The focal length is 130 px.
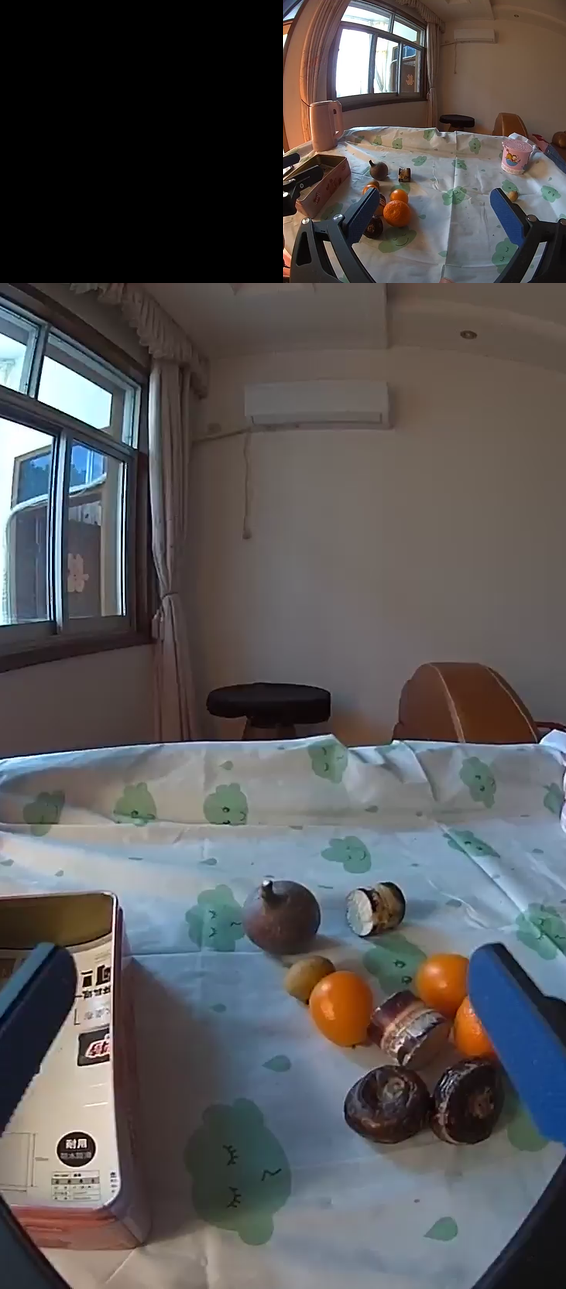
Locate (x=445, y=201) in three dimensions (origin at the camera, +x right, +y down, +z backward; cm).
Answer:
(4.1, 12.0, -24.4)

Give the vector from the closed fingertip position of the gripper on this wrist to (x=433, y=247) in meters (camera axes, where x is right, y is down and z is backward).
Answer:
(0.000, 0.110, -0.025)

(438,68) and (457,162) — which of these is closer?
(457,162)

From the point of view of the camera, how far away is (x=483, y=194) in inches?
10.33

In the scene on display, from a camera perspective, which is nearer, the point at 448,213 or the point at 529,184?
the point at 448,213

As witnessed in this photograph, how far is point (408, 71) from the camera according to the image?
211.4 cm

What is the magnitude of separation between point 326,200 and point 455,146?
0.424 meters

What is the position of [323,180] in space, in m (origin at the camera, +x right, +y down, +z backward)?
(-0.228, 0.081, -0.226)

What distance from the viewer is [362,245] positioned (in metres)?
0.143

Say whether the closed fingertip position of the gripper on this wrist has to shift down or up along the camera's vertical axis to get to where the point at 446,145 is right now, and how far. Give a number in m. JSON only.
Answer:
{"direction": "up", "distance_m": 0.031}

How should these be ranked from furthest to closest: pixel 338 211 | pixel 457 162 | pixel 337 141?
pixel 337 141 > pixel 457 162 > pixel 338 211

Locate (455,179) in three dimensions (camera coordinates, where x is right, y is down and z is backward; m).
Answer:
(0.077, 0.094, -0.316)

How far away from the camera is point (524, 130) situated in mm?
1051

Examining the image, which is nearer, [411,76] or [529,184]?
[529,184]

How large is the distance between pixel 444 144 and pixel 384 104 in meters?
1.432

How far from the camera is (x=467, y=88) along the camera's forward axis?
232.0 cm

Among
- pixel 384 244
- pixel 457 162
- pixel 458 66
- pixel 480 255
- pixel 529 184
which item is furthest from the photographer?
pixel 458 66

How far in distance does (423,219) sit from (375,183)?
13.4cm

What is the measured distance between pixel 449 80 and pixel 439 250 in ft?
8.973

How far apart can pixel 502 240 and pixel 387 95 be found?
192.8 centimetres

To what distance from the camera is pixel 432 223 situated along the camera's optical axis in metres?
0.197

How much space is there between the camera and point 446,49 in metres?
2.267

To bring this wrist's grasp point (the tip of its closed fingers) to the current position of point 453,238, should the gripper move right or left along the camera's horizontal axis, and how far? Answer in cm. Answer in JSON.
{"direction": "right", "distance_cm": 3.2}

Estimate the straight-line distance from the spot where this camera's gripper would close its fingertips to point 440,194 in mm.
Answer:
159

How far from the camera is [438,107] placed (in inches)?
106.48

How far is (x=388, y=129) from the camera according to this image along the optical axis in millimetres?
551

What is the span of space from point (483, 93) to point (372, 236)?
2.565 metres
